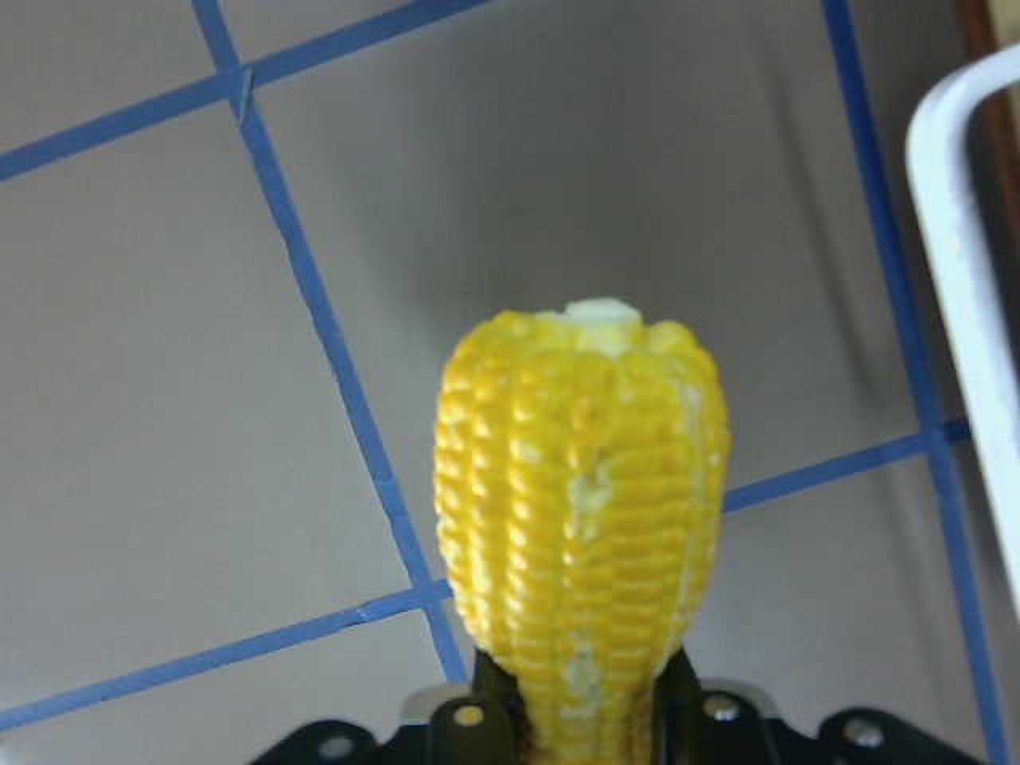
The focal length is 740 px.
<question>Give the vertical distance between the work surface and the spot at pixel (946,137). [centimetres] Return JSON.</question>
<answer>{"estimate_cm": 14.5}</answer>
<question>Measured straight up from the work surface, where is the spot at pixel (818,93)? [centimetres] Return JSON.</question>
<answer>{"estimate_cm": 0.0}</answer>
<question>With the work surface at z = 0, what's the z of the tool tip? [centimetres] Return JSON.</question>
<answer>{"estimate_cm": 17.5}</answer>
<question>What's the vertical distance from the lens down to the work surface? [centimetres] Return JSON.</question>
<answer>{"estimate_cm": 32.0}</answer>
